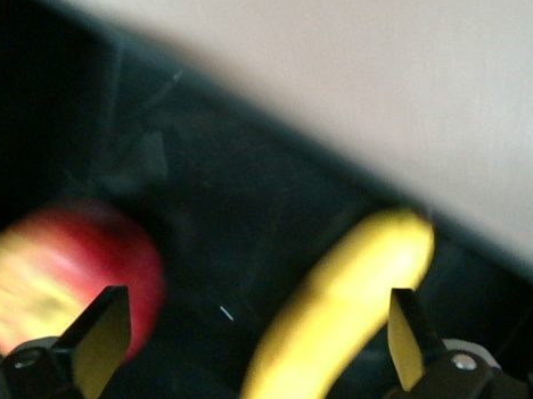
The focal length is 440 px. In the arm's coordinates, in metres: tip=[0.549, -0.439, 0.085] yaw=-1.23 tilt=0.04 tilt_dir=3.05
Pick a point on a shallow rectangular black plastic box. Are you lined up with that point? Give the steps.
Shallow rectangular black plastic box: pixel (203, 164)
Spot straight below the gripper: (271, 240)
Offset right in the image: about -0.036 m
Offset up in the image: about 0.043 m
Image right, in the arm's axes = (cos(yaw), sin(yaw)) = (cos(-1.23), sin(-1.23)) = (0.334, -0.942)
Image up, in the arm's axes = (-sin(yaw), cos(yaw)) = (0.942, 0.334)
Move = offset right * image right + offset up * image up = -0.036 * (0.334, -0.942) + 0.043 * (0.942, 0.334) = (0.028, 0.048) m
Goal = tip + move = (0.549, -0.439) + (0.028, 0.048) = (0.577, -0.391) m
Distance to move = sqrt(0.028^2 + 0.048^2) = 0.056 m
Lined up (within 0.02 m)? 0.056 >= 0.02, so no
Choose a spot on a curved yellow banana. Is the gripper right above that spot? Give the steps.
Curved yellow banana: pixel (342, 306)
Spot straight below the gripper: (271, 240)
Offset right in the image: about 0.034 m
Offset up in the image: about -0.014 m
Image right, in the arm's axes = (cos(yaw), sin(yaw)) = (cos(-1.23), sin(-1.23)) = (0.334, -0.942)
Image up, in the arm's axes = (-sin(yaw), cos(yaw)) = (0.942, 0.334)
Move = offset right * image right + offset up * image up = 0.034 * (0.334, -0.942) + (-0.014) * (0.942, 0.334) = (-0.002, -0.037) m
Goal = tip + move = (0.549, -0.439) + (-0.002, -0.037) = (0.547, -0.476) m
Distance to move = sqrt((-0.002)^2 + (-0.037)^2) = 0.037 m
Lined up (within 0.02 m)? 0.037 >= 0.02, so no
